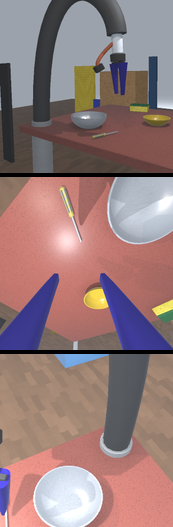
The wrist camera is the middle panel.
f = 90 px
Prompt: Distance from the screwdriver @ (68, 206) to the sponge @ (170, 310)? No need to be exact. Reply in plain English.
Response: The distance is about 506 mm.

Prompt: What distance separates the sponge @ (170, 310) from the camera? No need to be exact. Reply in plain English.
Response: 369 mm or so.

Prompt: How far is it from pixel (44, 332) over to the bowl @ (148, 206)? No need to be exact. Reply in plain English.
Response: ~2939 mm

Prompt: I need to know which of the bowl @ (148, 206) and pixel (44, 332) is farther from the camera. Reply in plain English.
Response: Pixel (44, 332) is the farther one.

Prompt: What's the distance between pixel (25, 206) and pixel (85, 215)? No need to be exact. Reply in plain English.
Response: About 142 mm apart.

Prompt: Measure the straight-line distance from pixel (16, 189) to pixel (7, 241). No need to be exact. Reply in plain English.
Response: Roughly 855 mm.

